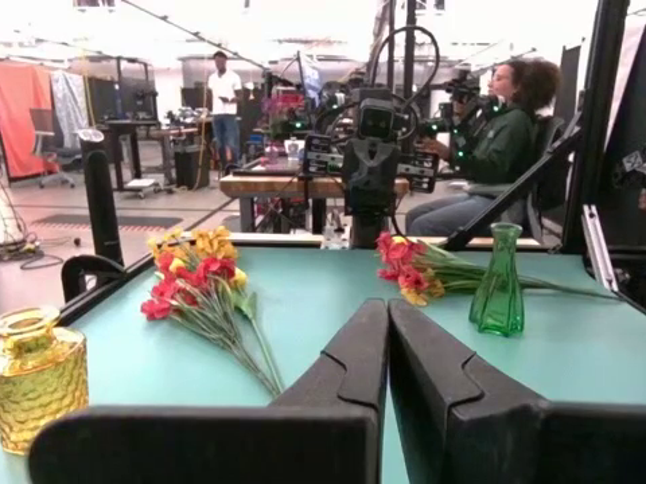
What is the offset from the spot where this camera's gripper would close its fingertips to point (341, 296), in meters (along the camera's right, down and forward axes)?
(0.010, 0.058, 0.514)

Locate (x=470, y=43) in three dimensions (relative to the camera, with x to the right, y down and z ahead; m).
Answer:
(1.511, -2.028, 4.364)

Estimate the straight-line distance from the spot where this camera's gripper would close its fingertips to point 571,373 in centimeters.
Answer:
41.8

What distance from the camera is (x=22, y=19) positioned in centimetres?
458.0

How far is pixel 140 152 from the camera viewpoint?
559.7 centimetres

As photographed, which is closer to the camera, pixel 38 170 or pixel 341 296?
pixel 341 296

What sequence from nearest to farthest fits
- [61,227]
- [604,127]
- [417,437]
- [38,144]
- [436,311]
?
[417,437] < [436,311] < [604,127] < [61,227] < [38,144]

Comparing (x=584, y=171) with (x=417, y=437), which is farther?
(x=584, y=171)

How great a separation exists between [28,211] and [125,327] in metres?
5.153

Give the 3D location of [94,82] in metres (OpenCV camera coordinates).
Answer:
(-2.517, -1.769, 4.987)

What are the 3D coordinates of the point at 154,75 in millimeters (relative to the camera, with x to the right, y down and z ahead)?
(-1900, -1882, 5060)

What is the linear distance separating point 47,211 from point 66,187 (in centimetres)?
80.9

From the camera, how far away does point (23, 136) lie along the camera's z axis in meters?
4.753

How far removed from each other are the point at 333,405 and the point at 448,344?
0.092 ft

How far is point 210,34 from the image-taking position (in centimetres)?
482.8

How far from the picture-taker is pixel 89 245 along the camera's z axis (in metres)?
3.827

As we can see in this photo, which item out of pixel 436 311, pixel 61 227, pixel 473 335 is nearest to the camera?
pixel 473 335

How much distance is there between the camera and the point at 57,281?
10.548ft

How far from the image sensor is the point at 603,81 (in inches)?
25.83

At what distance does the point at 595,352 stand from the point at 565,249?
316 mm

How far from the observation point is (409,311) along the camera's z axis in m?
0.094

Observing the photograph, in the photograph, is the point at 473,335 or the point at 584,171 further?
the point at 584,171

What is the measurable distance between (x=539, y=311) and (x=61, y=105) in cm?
559.5

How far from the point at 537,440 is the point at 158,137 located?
5.788m

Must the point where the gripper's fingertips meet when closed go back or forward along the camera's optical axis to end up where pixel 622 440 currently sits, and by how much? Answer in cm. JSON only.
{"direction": "back", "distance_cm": 7.5}

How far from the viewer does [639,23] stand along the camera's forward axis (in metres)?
2.793

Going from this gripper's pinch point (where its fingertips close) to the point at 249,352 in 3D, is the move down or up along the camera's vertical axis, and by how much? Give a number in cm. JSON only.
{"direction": "down", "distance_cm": 10.2}
